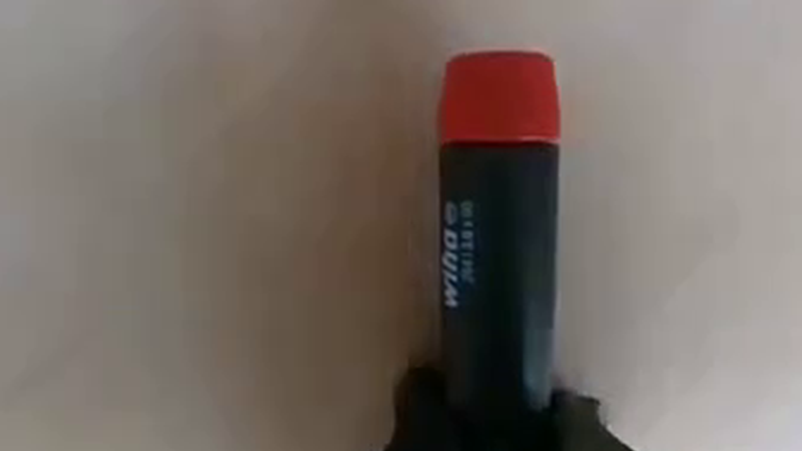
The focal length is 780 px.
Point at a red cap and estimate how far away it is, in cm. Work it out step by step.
Pixel: (497, 99)
Endpoints: (442, 97), (557, 97)
Apparent size = 557 − 442 = 115 px
Actual size ≈ 1.2 cm
Depth = focal length × actual size / apparent size = 780 × 1.2 / 115 = 8.1 cm
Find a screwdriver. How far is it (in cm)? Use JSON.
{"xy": [497, 230], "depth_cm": 8.4}
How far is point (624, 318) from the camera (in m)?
0.103
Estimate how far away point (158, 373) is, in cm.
9.3
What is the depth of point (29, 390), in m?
0.090
